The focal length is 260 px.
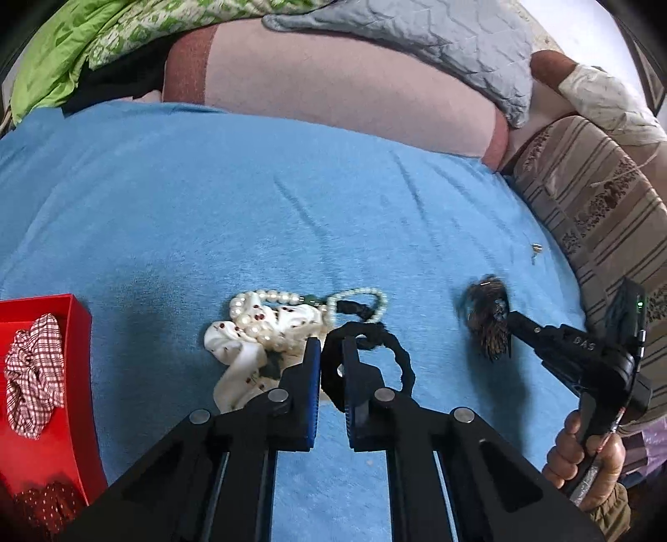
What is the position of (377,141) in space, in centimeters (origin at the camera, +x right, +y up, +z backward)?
(8.1, 24.1, -40.0)

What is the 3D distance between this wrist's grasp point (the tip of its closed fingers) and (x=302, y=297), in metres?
0.071

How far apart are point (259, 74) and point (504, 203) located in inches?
21.16

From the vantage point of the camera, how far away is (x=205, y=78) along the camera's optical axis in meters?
0.291

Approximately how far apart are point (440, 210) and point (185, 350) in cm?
34.5

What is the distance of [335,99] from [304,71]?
0.075m

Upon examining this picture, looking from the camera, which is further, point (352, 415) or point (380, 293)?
point (380, 293)

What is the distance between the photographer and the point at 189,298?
0.171 meters

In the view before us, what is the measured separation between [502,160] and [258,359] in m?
0.749

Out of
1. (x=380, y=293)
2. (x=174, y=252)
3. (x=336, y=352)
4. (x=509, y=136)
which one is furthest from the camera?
(x=509, y=136)

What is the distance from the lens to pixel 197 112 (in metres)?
0.313

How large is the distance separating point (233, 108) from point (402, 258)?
0.379 meters

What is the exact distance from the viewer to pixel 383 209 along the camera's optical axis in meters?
0.292

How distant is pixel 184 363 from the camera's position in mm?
147

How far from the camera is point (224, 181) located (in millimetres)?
242

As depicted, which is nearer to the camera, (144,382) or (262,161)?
(144,382)

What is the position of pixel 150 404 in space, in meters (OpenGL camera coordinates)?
(-0.120, -0.083, -0.123)

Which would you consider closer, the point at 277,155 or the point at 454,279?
the point at 454,279

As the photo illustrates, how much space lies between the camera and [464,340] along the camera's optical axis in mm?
230

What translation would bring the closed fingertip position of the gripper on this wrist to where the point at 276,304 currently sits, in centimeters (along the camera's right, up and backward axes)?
(-4.1, 1.5, -5.8)

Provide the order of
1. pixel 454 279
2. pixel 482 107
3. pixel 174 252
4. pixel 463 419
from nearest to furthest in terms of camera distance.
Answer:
pixel 463 419 → pixel 174 252 → pixel 454 279 → pixel 482 107

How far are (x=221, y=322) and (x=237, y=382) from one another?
0.041 metres

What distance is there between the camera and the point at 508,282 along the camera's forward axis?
0.300 m

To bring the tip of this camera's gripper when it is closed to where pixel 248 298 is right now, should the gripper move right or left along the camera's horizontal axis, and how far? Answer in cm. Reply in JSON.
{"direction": "left", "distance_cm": 5.4}

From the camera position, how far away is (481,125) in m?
0.439

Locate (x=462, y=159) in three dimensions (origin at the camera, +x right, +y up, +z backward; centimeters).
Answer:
(30.3, 27.6, -49.0)

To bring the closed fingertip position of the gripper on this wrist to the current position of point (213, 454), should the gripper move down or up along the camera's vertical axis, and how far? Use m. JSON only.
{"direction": "down", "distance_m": 0.017}
